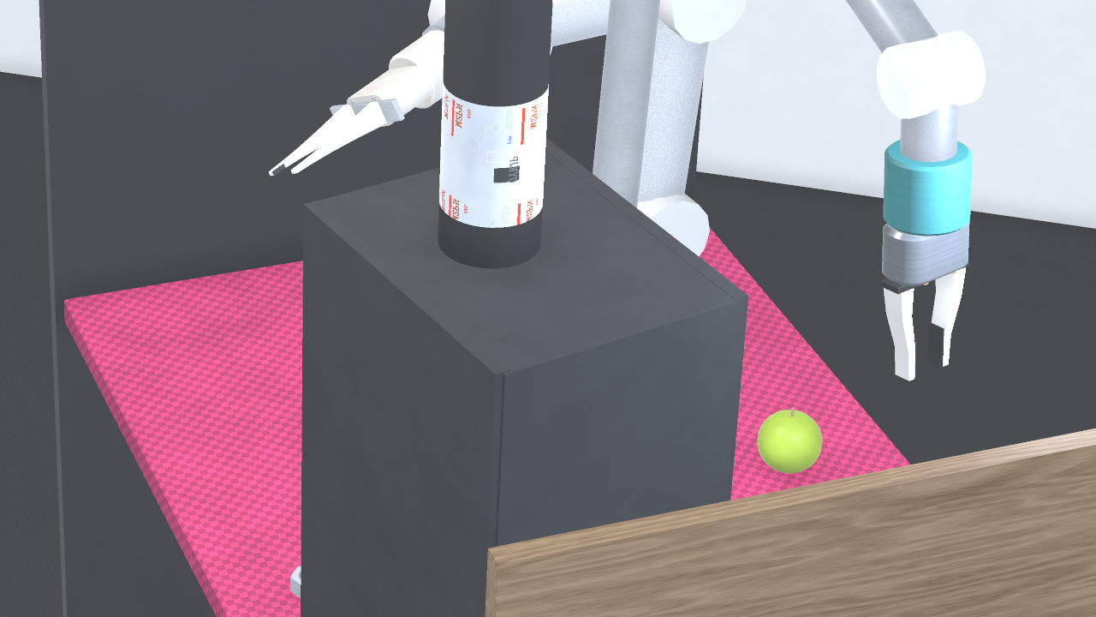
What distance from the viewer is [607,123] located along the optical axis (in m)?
3.305

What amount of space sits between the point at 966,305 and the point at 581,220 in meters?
2.762

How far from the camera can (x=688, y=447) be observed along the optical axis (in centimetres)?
286.4

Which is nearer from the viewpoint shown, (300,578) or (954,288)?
(954,288)

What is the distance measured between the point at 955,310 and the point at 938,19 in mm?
2802

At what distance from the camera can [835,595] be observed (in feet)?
8.329

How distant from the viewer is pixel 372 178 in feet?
12.375

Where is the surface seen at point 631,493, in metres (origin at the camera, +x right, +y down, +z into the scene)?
(0.071, 0.156, 2.851)

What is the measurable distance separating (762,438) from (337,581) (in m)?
0.579

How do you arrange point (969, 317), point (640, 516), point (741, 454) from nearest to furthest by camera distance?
point (640, 516) → point (741, 454) → point (969, 317)

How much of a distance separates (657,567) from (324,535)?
66.8 cm

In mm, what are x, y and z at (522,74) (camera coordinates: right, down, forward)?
(-21, -192, 2751)

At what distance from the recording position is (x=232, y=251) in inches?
147.67

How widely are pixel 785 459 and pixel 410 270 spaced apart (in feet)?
2.393

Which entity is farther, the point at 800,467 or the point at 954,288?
the point at 800,467

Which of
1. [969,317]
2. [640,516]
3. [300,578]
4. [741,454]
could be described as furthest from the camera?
[969,317]

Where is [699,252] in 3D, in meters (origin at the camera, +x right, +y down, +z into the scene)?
(0.161, -0.060, 3.569)

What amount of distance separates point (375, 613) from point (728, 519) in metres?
0.633

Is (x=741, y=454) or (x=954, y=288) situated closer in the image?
(x=954, y=288)

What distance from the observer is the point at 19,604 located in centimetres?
478.4

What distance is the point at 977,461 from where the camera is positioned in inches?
99.82

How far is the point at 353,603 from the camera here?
9.992ft

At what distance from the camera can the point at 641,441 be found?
2828 millimetres
